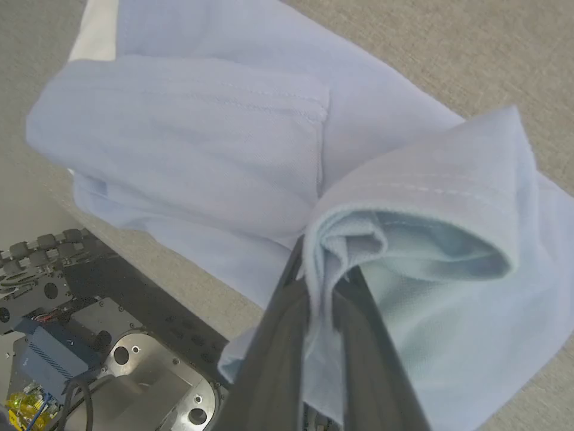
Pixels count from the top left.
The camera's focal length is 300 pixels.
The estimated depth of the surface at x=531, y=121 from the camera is 140 mm.
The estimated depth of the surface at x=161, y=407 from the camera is 377 mm.
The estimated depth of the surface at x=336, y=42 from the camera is 151 mm.
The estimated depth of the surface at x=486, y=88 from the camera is 144 mm.
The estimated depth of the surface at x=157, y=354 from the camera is 458 mm.
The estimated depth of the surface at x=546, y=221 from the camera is 137 mm.
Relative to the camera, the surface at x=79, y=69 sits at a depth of 163 mm.
